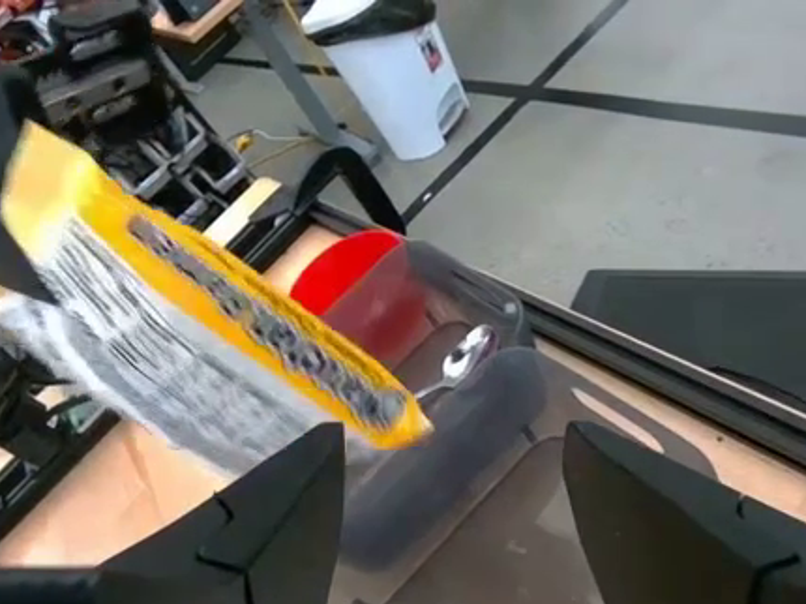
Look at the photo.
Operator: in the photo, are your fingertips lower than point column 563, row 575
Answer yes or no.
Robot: No
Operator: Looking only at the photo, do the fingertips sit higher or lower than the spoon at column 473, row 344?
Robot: Lower
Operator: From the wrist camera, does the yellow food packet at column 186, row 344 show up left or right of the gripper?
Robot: left
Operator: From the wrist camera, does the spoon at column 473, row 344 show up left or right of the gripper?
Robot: right
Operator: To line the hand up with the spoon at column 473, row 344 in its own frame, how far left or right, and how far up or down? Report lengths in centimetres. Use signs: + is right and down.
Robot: [4.4, 9.5]
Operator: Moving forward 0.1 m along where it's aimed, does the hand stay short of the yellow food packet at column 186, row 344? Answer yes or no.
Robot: No
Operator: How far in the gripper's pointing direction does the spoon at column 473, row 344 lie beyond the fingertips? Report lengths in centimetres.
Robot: 30.0
